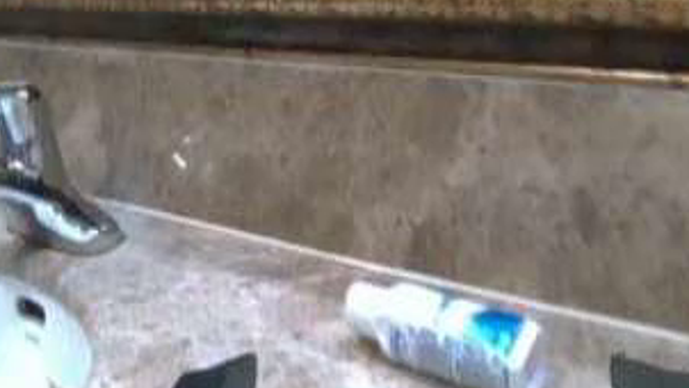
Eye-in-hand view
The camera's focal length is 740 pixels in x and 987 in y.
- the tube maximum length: 14.1 centimetres
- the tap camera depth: 66.1 centimetres
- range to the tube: 44.9 centimetres
